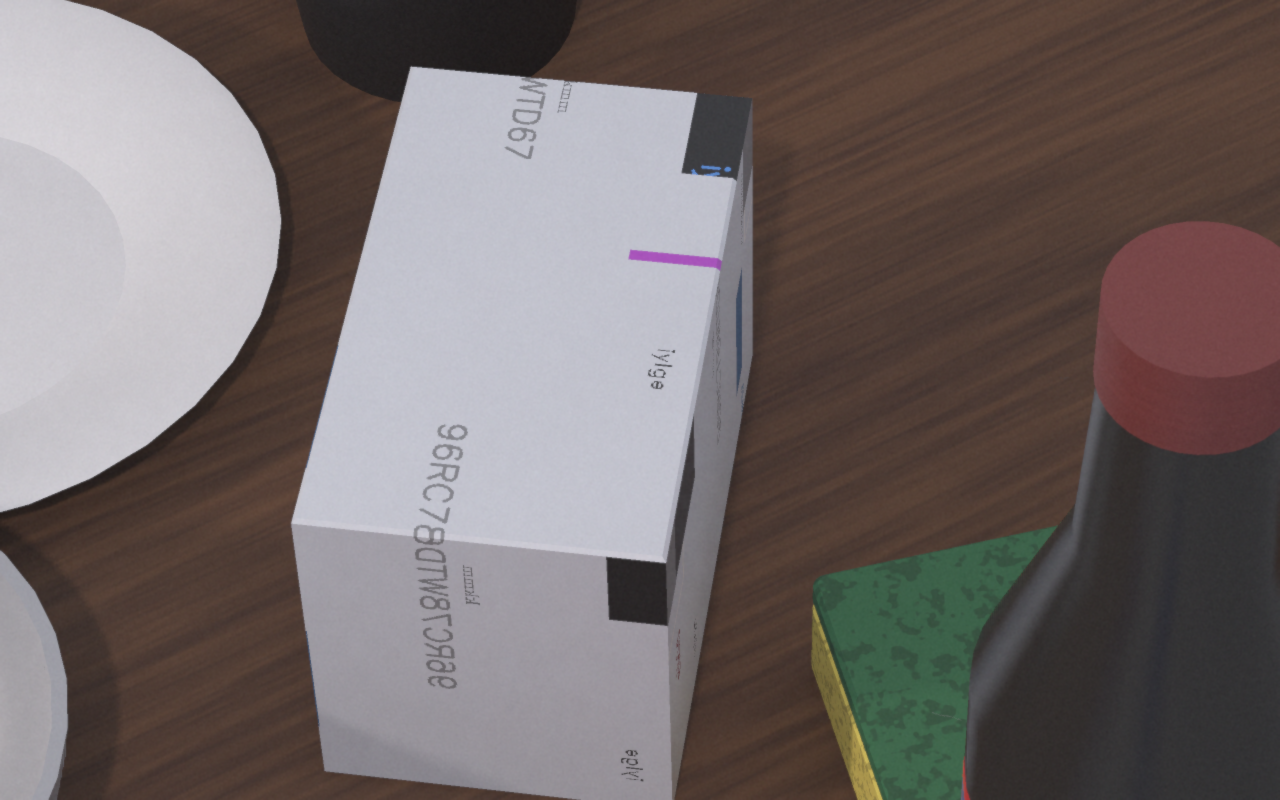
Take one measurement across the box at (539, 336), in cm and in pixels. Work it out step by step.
Actual span ≈ 14.3 cm
Edges: (461, 785), (584, 83)
Span in pixels = √((584 − 461)² + (785 − 83)²) = 713 px
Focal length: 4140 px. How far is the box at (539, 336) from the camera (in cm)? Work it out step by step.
Distance = focal length × actual span ÷ span in pixels = 4140 × 14.3 ÷ 713 = 83.0 cm
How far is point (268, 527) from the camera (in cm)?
86.4
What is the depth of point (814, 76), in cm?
94.7
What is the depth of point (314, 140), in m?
0.937
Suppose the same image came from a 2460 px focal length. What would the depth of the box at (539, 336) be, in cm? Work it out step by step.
Distance = focal length × actual span ÷ span in pixels = 2460 × 14.3 ÷ 713 = 49.3 cm
